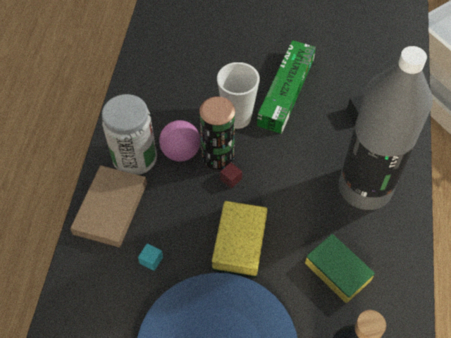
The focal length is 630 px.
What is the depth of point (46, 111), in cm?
201.1
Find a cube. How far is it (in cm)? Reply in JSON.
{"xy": [150, 257], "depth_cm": 93.2}
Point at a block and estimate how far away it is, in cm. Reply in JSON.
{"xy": [230, 175], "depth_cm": 100.8}
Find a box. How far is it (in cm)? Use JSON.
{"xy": [109, 206], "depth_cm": 98.3}
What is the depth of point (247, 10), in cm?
124.1
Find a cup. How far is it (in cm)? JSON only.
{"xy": [239, 83], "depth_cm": 106.4}
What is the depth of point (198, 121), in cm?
109.7
